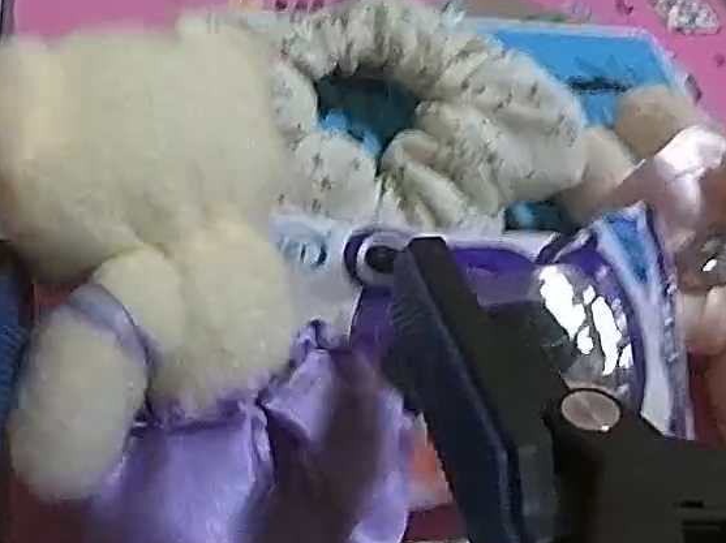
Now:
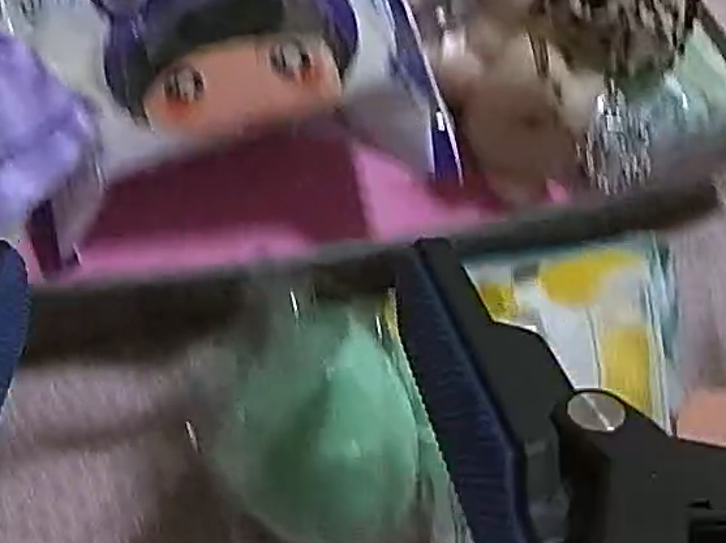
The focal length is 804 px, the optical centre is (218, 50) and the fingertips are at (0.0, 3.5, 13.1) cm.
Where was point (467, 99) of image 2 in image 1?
[717, 358]
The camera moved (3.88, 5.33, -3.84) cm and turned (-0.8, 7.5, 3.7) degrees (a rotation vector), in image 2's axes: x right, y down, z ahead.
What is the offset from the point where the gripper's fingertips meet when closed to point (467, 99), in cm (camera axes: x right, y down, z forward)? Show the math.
In image 1: (717, 358)
Lens distortion: too large to triangulate
Estimated depth ~ 21.8 cm
Right of the camera ~ 7.0 cm
Down from the camera ~ 1.4 cm
From the fingertips = (right, down, depth) - fingertips = (7.0, 1.4, 21.8) - (0.0, 3.5, 13.1) = (7.0, -2.1, 8.7) cm
If I closed now, would that point be between the fingertips? no
